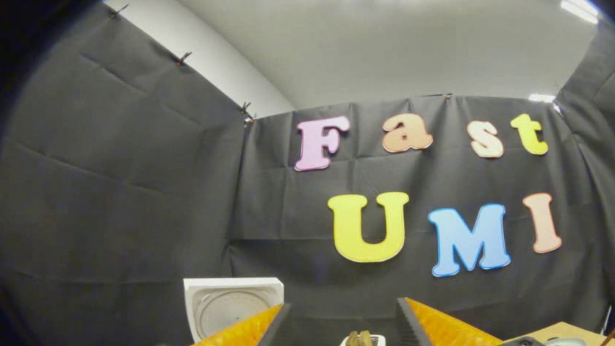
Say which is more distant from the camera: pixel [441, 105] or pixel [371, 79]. pixel [371, 79]
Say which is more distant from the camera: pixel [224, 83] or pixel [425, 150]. pixel [224, 83]
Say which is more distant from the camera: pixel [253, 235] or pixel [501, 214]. pixel [253, 235]
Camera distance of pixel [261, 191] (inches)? approximately 48.6 inches
